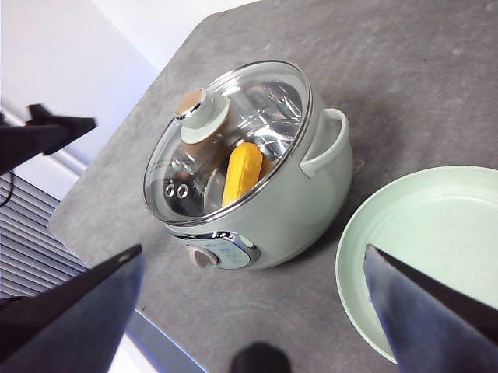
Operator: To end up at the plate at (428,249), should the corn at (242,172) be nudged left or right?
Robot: right
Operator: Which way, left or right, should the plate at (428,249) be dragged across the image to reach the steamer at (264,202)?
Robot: left
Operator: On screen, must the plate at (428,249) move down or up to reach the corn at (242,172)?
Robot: up
